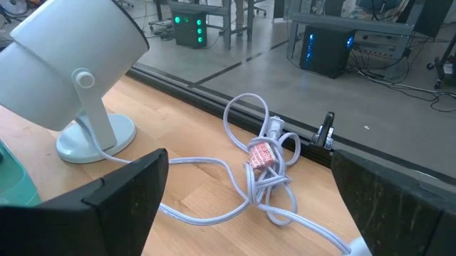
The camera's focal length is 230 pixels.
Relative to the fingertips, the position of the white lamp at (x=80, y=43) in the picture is higher.
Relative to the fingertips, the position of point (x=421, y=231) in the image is lower.
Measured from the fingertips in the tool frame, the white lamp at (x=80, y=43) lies 0.165 meters to the left, 0.056 meters up and 0.158 meters forward.
